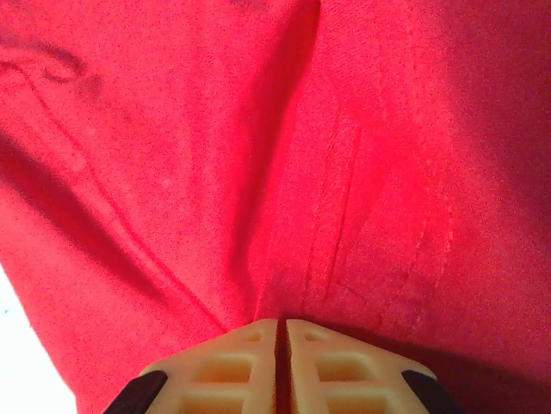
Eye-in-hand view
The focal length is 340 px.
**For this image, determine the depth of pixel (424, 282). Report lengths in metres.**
About 0.078 m from the camera.

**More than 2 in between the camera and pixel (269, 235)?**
yes

